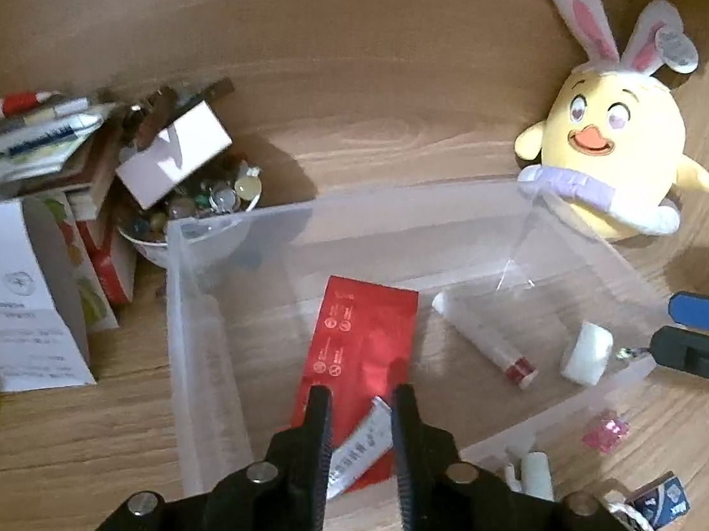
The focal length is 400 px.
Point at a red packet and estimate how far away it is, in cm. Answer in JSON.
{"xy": [362, 342], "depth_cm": 21.4}
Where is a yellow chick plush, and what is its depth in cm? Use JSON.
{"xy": [611, 136], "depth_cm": 27.6}
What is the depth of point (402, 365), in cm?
21.1
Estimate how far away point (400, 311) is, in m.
0.228
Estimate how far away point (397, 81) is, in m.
0.305
